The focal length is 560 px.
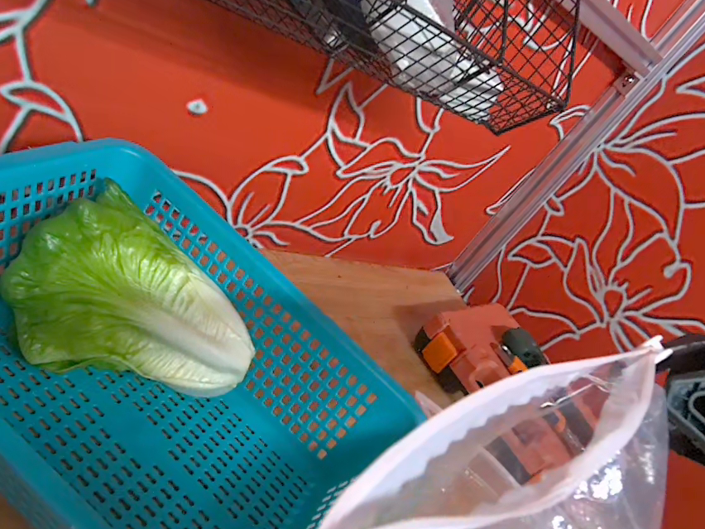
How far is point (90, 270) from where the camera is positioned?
37.4 centimetres

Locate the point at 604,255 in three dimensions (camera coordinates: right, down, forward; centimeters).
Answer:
(36.3, -0.8, 85.5)

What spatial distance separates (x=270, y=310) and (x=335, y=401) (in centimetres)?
9.0

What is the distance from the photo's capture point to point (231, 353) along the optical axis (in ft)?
1.360

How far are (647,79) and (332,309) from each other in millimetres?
531

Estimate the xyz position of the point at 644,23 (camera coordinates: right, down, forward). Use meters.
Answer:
(0.368, -0.283, 0.779)

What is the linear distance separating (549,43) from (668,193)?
26.6 centimetres

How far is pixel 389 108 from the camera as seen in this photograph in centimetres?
66.0

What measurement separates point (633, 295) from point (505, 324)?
0.185 meters

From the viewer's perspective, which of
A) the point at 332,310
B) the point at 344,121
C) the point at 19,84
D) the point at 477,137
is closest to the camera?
the point at 19,84

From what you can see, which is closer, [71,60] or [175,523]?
[175,523]

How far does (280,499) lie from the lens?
0.433 m

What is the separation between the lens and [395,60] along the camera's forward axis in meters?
0.399

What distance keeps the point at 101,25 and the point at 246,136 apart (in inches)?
6.92

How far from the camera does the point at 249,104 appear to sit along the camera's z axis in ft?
1.825

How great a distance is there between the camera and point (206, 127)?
0.547 m

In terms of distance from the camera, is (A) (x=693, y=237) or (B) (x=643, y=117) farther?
(B) (x=643, y=117)

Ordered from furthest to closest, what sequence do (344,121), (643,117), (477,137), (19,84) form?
(643,117) → (477,137) → (344,121) → (19,84)

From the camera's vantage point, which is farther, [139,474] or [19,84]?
[19,84]

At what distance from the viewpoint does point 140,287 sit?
0.390 m

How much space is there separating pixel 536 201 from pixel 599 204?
0.091m

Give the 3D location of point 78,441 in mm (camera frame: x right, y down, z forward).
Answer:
(-192, 116, 364)

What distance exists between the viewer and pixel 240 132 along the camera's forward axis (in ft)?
1.876
